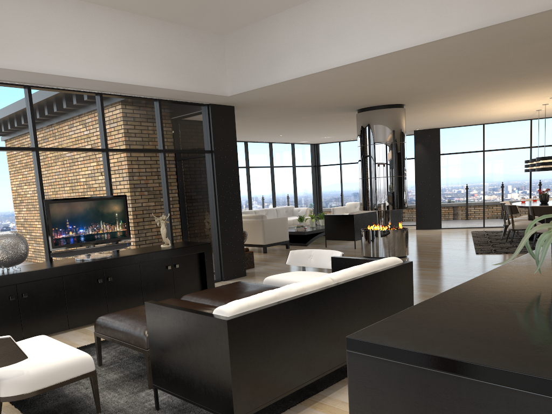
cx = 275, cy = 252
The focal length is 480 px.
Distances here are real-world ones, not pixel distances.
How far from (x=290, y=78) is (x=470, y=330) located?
5.36m

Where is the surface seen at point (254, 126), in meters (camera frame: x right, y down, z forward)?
(-0.46, -2.70, 10.21)

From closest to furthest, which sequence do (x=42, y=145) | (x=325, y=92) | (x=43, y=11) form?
(x=43, y=11), (x=42, y=145), (x=325, y=92)

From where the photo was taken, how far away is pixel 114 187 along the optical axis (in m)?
6.24

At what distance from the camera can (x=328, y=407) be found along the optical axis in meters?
3.07

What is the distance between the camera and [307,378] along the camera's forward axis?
3010mm

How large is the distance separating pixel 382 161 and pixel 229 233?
309cm

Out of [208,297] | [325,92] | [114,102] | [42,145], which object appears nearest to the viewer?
[208,297]

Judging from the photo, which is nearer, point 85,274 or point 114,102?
point 85,274

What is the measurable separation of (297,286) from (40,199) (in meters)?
3.94

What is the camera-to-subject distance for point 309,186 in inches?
602

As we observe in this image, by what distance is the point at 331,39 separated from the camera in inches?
213

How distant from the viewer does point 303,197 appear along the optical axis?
49.6ft

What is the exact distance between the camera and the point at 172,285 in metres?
6.13

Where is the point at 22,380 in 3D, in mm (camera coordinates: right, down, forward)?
(-1508, 761, 2836)

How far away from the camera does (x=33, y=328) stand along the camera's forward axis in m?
4.92

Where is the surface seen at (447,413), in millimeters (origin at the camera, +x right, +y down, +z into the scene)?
(345, 322, 955)

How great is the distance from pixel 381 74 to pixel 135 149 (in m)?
3.33

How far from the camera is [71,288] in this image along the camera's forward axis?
5180 mm

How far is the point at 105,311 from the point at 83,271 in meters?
0.58

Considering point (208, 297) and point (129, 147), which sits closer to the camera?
point (208, 297)

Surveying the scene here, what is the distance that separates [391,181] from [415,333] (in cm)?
774

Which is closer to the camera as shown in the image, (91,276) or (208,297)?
(208,297)
